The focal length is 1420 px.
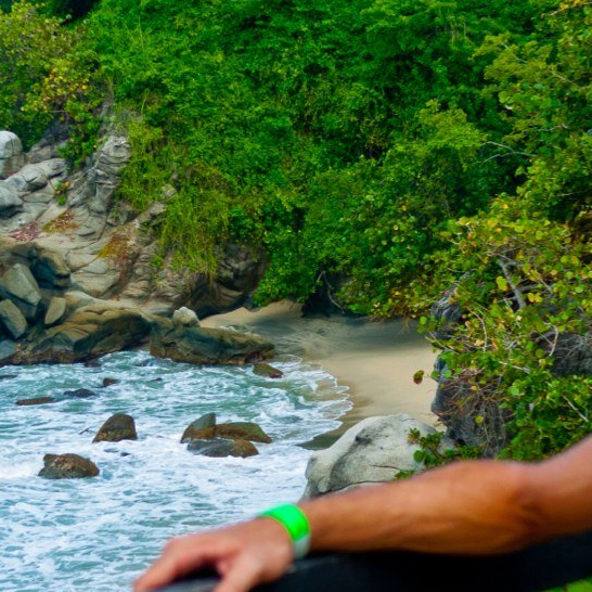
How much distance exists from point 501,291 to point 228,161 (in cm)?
1460

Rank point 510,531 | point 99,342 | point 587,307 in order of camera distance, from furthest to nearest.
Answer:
point 99,342
point 587,307
point 510,531

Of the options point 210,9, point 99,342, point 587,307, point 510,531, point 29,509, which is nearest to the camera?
point 510,531

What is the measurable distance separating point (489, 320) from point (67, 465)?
30.4 ft

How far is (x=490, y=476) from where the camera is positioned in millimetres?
1738

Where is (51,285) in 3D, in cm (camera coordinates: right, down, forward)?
(-476, -20, 2766)

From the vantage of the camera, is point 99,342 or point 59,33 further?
point 59,33

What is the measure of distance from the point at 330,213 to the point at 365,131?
7.54ft

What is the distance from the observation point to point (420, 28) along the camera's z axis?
25593 mm

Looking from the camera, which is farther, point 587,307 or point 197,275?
point 197,275

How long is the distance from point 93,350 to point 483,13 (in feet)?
31.2

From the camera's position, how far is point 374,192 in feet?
71.5

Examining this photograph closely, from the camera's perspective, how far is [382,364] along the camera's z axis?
2463 cm

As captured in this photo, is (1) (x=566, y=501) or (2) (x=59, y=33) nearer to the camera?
(1) (x=566, y=501)

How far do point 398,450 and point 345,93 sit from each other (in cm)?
1104

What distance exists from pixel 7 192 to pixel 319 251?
8653mm

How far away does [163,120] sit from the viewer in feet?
95.6

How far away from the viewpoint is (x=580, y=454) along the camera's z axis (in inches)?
69.8

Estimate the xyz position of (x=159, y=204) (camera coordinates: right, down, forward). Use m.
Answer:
(-2.70, -1.82, 28.14)

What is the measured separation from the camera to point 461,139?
69.4 feet

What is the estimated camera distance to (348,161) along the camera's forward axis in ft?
89.6

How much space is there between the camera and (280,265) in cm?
2649

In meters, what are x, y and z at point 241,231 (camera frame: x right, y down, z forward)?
(-1.07, -1.26, 27.70)
